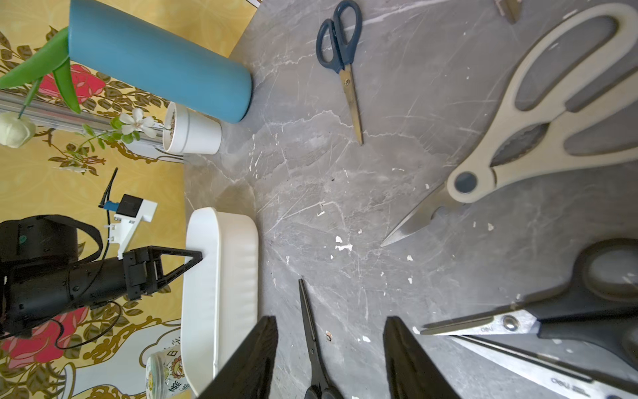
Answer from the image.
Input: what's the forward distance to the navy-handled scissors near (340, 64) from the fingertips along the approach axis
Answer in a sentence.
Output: To be level with the navy-handled scissors near (340, 64), the gripper must still advance 23.3 cm.
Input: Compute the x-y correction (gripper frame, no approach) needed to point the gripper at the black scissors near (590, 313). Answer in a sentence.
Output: The sideways and vertical offset from the gripper's axis to the black scissors near (590, 313) is 14.8 cm to the right and 2.2 cm down.
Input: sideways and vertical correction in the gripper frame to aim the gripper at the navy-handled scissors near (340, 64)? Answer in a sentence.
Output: The sideways and vertical offset from the gripper's axis to the navy-handled scissors near (340, 64) is 1.4 cm to the right and 10.3 cm up.
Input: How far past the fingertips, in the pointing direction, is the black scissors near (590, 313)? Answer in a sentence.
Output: The gripper's remaining advance to be level with the black scissors near (590, 313) is 2.5 cm.
